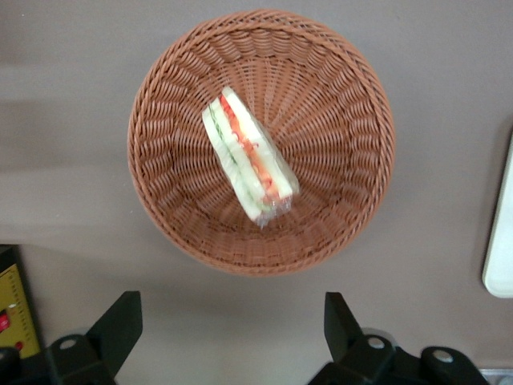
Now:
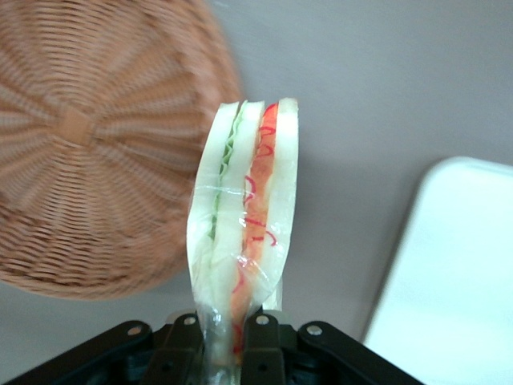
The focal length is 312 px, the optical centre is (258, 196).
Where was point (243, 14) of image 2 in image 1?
[362, 46]
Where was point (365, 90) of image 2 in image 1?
[458, 75]
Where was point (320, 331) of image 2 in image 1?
on the gripper
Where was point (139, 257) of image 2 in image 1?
[319, 233]
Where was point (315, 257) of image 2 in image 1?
[437, 205]
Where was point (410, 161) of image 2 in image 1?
[500, 117]
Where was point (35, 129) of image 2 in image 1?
hidden
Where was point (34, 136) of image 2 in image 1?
hidden
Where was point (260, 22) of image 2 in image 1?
[374, 48]
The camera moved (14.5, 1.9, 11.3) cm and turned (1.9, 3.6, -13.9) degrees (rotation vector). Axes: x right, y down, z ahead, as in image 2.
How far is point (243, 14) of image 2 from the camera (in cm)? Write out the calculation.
Match in image 1: (362, 46)
Lens distortion: small
With the camera's turn undone = (362, 46) rotated by (-1.9, -3.6, 13.9) degrees = (370, 87)
Parallax in x = 370 − 243 = 127 px
Pixels from centre = 370 − 258 = 112 px
Depth = (focal length × move right − pixels from centre × move ahead) ÷ parallax = (312 × 14.5 − 112 × 11.3) ÷ 127 = (4524 − 1265.6) ÷ 127 = 3258.4 ÷ 127 = 25.7 cm
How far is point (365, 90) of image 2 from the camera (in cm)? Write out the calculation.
Match in image 1: (458, 75)
Lens distortion: small
With the camera's turn undone = (458, 75) rotated by (-1.9, -3.6, 13.9) degrees = (450, 138)
Parallax in x = 450 − 365 = 85 px
Pixels from centre = 450 − 258 = 192 px
Depth = (focal length × move right − pixels from centre × move ahead) ÷ parallax = (312 × 14.5 − 192 × 11.3) ÷ 85 = (4524 − 2169.6) ÷ 85 = 2354.4 ÷ 85 = 27.7 cm
